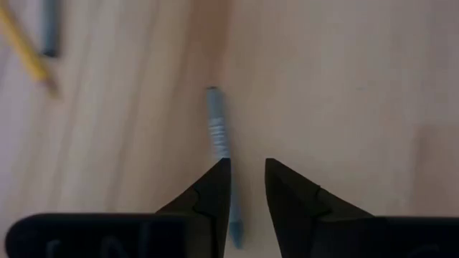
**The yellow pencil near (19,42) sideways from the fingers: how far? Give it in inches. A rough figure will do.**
left 6 in

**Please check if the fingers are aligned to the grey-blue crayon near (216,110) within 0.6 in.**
no

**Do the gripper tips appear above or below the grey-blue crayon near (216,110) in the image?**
below

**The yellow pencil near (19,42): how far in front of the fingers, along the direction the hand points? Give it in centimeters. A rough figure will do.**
6 cm

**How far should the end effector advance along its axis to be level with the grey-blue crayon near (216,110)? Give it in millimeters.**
31 mm

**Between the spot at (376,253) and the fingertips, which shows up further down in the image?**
the spot at (376,253)

